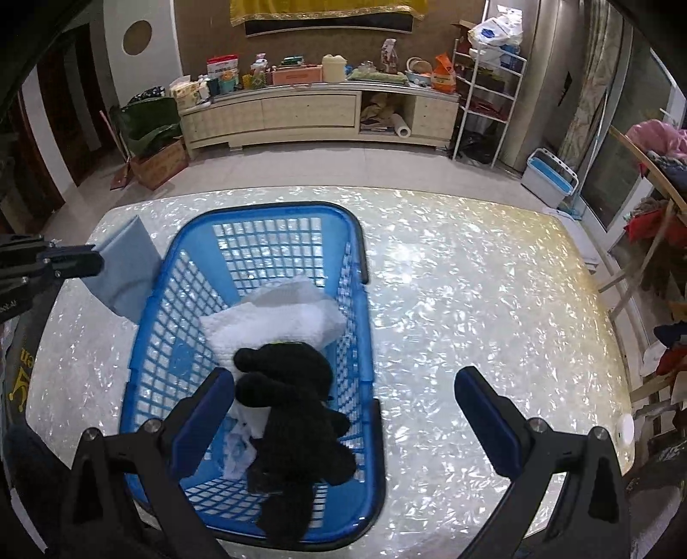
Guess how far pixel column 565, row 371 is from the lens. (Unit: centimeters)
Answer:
25.0 cm.
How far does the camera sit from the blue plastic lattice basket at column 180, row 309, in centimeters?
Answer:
20.7 cm.
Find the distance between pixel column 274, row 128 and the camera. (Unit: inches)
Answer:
50.5 in.
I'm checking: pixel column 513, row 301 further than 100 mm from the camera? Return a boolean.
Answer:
True
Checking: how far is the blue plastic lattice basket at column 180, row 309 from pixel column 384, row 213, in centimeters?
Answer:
31.6 cm.
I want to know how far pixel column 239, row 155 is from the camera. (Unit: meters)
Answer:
1.342 m.
